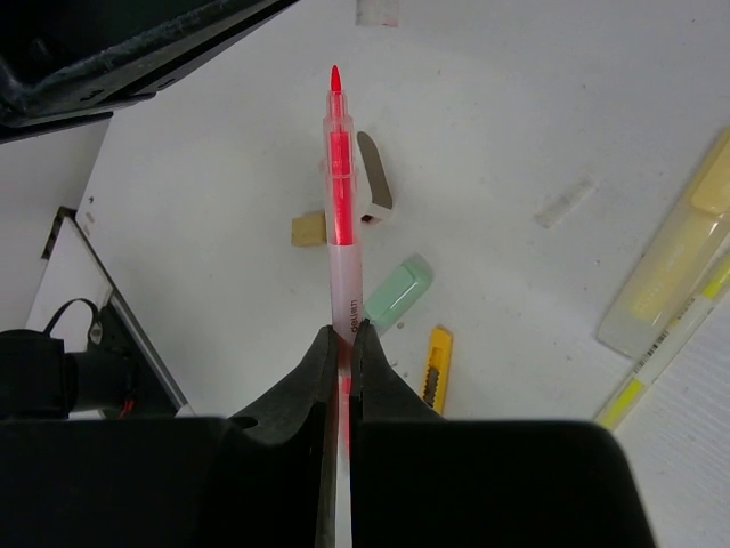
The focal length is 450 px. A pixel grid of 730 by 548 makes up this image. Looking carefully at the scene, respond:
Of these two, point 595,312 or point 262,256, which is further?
point 262,256

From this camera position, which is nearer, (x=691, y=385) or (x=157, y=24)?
(x=157, y=24)

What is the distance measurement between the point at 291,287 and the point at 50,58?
0.28 meters

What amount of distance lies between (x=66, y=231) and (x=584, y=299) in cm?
68.8

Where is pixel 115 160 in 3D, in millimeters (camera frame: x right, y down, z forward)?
(-326, -152, 580)

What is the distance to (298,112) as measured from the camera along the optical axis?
1.252ft

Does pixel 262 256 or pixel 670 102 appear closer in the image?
pixel 670 102

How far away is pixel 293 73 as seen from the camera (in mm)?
389

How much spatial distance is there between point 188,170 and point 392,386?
17.73 inches

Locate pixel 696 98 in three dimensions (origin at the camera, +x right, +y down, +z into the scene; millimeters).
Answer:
(158, -86, 214)

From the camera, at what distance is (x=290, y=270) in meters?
0.37

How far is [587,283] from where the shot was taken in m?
0.24

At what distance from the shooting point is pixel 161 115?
520mm

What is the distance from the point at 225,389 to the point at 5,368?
187mm

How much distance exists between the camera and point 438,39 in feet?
1.00

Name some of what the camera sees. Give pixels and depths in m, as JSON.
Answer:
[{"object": "red pen", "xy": [340, 194], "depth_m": 0.124}]

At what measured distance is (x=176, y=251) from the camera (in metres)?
0.47

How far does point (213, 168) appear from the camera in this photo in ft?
1.47
